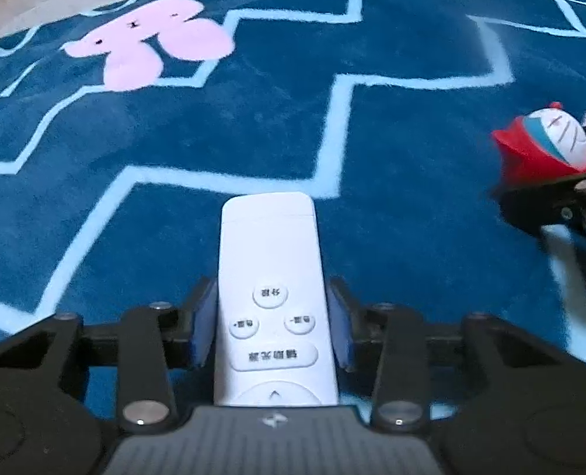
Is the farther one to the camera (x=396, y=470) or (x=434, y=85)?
(x=434, y=85)

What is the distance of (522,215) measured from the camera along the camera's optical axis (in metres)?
0.167

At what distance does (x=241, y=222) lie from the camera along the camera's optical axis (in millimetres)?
173

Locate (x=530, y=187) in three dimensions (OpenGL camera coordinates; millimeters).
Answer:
(96, 17, -157)

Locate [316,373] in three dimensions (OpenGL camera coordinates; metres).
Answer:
(0.008, -0.042, -0.131)

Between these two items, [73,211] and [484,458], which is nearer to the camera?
[484,458]

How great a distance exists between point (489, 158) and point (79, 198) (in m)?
0.226

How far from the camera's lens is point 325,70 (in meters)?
0.290

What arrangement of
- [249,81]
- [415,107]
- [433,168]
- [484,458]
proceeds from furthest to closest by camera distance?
[249,81] > [415,107] > [433,168] > [484,458]

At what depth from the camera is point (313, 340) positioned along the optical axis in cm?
13.8

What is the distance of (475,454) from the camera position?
0.053 m

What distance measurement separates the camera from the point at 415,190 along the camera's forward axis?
0.199m

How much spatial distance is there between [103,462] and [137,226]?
167 mm

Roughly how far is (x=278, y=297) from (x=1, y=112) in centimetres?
34.9

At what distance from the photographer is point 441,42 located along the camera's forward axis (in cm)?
29.2

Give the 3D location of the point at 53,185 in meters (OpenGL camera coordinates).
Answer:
(-0.149, 0.029, -0.240)

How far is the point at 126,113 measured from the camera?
0.936 feet

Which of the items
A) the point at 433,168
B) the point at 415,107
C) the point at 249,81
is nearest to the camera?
the point at 433,168

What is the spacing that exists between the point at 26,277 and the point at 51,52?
348 mm

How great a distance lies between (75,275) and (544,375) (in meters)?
0.191

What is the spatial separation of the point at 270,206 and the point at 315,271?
0.127 ft

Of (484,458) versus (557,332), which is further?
(557,332)

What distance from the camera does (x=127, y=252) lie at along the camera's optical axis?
194mm
